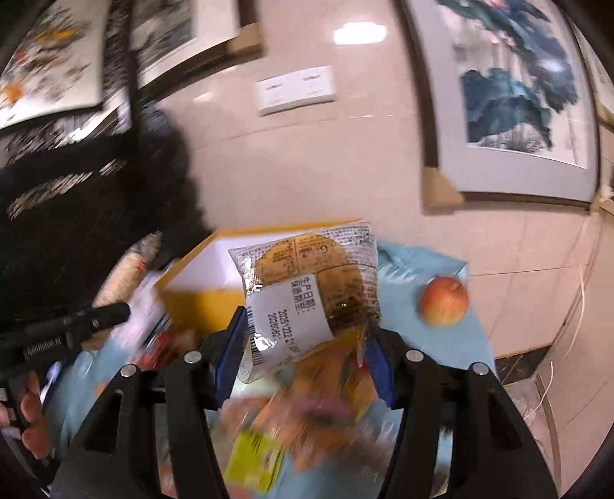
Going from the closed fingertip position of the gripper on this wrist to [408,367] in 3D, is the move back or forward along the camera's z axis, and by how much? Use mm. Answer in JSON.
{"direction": "back", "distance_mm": 65}

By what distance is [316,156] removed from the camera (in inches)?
19.26

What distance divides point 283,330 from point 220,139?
21.84 inches

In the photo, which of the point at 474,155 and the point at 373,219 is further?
the point at 373,219

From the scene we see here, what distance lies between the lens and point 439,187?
0.41 m

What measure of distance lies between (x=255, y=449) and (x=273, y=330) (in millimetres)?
170

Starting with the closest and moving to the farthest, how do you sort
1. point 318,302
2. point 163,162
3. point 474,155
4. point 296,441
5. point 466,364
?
point 318,302 < point 296,441 < point 466,364 < point 474,155 < point 163,162

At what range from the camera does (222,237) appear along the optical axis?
1.650ft

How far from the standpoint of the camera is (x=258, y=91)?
0.44 meters

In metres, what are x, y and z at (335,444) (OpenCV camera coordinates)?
(0.029, 0.183, 0.167)

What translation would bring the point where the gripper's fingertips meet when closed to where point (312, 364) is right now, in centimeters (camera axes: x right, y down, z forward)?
(0.8, 10.1, 13.6)

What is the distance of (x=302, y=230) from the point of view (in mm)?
461

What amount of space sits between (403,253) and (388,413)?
345 millimetres

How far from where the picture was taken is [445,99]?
336 mm

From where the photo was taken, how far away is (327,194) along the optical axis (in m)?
0.52

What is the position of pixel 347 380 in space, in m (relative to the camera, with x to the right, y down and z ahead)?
(0.048, 0.146, 0.235)

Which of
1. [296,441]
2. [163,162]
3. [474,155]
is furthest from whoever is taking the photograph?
[163,162]

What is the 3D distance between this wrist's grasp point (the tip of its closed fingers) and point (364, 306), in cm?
3.6

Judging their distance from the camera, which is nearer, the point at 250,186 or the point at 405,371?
the point at 405,371

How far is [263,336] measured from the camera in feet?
0.34

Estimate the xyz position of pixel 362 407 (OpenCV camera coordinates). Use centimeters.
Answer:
(6.3, 17.0, 21.1)

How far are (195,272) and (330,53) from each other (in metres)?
0.54

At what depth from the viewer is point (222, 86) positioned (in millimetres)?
449

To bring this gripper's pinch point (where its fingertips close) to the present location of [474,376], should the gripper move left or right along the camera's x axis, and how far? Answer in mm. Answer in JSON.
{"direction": "right", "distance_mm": 53}

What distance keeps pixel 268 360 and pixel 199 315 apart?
24.0cm

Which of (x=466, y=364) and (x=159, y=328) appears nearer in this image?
(x=466, y=364)

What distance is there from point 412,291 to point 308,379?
0.866 feet
